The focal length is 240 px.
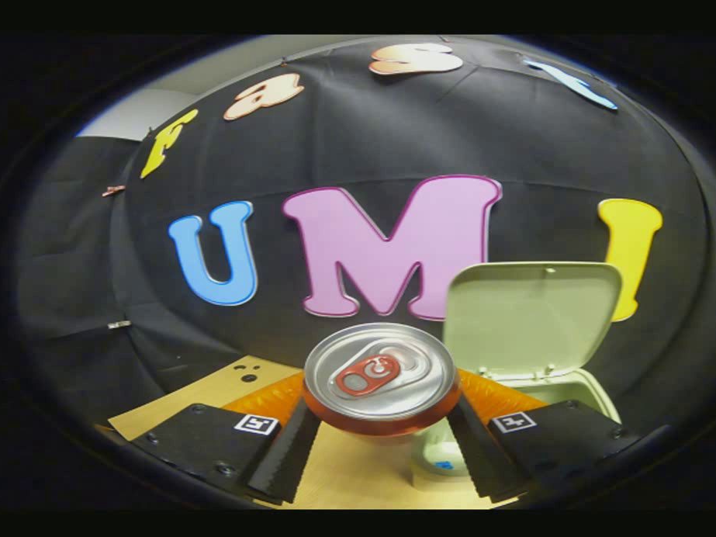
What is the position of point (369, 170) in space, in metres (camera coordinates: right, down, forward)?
(0.014, -0.175, 0.336)

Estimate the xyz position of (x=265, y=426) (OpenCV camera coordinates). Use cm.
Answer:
(-3.7, 6.5, 6.2)

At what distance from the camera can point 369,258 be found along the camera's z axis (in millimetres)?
389

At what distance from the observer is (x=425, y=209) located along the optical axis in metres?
0.332

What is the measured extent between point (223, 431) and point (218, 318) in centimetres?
64.9

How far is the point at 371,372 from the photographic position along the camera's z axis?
0.313ft

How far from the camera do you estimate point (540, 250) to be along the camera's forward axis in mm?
288

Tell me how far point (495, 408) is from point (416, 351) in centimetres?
5.2

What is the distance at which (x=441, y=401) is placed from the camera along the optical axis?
0.081 metres

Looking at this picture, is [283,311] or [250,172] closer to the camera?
[250,172]

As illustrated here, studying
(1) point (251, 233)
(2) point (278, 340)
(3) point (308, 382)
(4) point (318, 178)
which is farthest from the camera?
(2) point (278, 340)

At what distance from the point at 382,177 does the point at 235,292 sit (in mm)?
444

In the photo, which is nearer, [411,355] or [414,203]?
[411,355]

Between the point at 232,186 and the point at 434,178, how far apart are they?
0.403 m

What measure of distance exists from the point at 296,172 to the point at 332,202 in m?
0.098

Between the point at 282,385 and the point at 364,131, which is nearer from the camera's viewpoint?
the point at 282,385

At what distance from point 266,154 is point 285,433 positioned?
47.4 cm

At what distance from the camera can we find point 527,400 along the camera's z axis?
0.069m

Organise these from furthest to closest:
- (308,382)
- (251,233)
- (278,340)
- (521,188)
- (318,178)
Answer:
(278,340) → (251,233) → (318,178) → (521,188) → (308,382)

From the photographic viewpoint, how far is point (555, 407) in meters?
0.049

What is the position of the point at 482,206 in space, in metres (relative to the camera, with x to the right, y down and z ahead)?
(0.181, -0.111, 0.301)

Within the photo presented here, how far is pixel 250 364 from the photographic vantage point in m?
0.666

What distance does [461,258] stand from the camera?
340 millimetres
